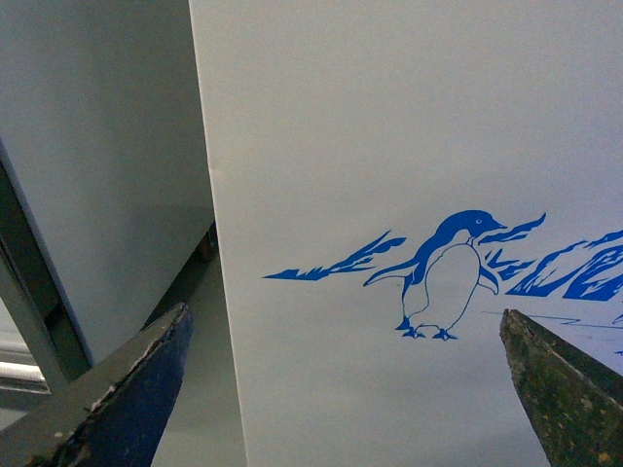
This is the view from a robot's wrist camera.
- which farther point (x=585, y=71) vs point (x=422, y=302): point (x=422, y=302)
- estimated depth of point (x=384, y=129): 9 inches
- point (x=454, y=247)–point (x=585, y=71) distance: 5 inches
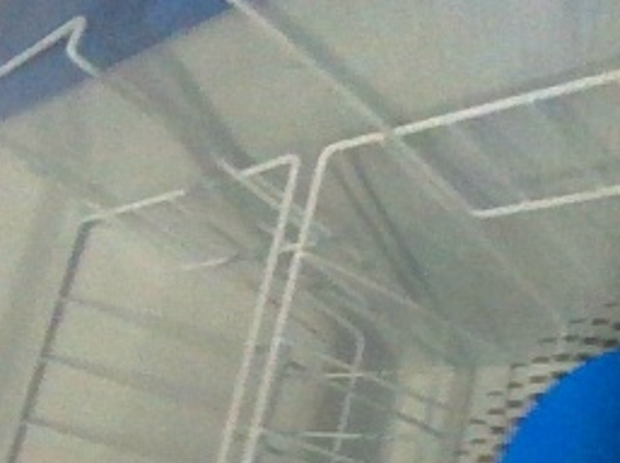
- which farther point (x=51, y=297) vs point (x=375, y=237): point (x=51, y=297)
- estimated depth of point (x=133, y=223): 24 inches
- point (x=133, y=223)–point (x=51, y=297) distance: 3 inches
